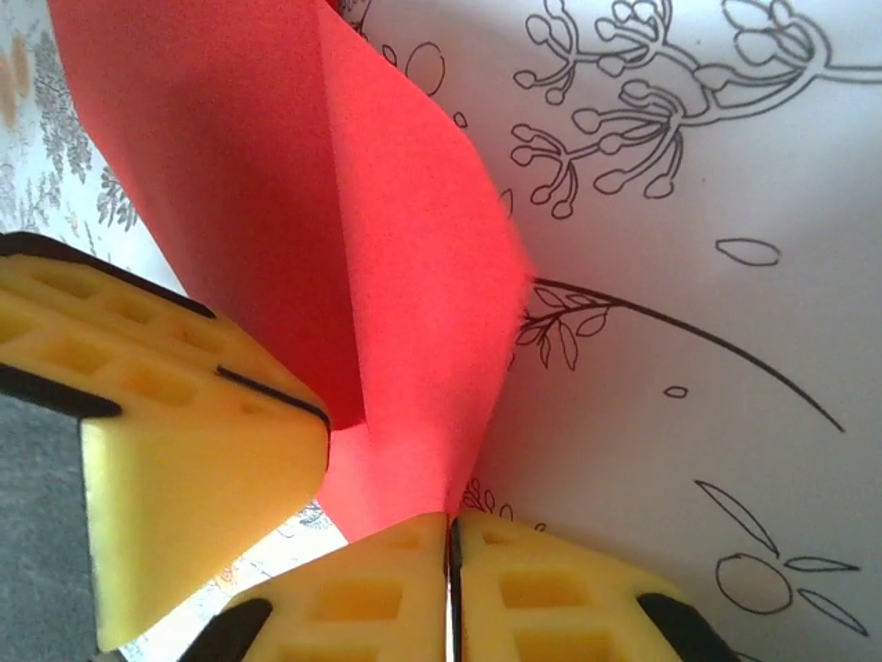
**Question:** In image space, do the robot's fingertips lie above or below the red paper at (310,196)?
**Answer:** The robot's fingertips appear below the red paper at (310,196) in the photo.

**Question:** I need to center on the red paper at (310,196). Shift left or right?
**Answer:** The red paper at (310,196)? left.

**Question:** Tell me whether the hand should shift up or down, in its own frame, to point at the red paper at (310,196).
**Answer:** It's up in the gripper's frame.

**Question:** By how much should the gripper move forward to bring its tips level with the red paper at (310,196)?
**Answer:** 44 millimeters or so.

